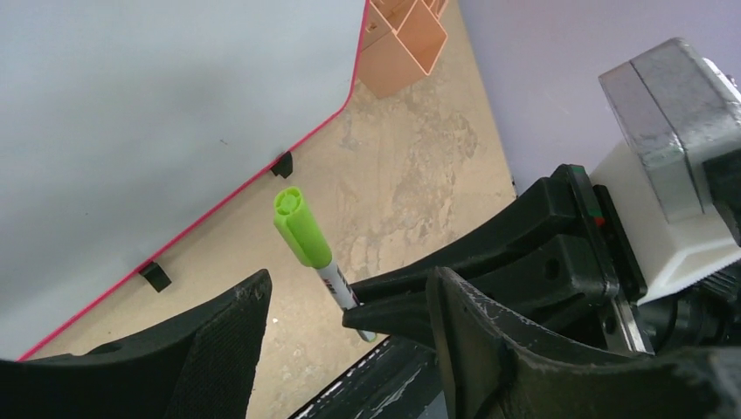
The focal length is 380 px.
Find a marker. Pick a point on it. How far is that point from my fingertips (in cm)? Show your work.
Where the fingertips would meet: at (356, 276), depth ≈ 14.8 cm
Marker: at (294, 222), depth ≈ 13.1 cm
Ahead = object depth - fingertip depth = 13.1 - 14.8 = -1.7 cm
Right of the fingertips ≈ -2.1 cm
Down from the fingertips ≈ -2.2 cm
Straight-line distance = √(ahead² + right² + down²) = √((-1.7)² + (-2.1)² + (-2.2)²) = 3.5 cm
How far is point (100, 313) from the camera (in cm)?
29.1
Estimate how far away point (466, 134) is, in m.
0.642
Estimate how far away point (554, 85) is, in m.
0.654
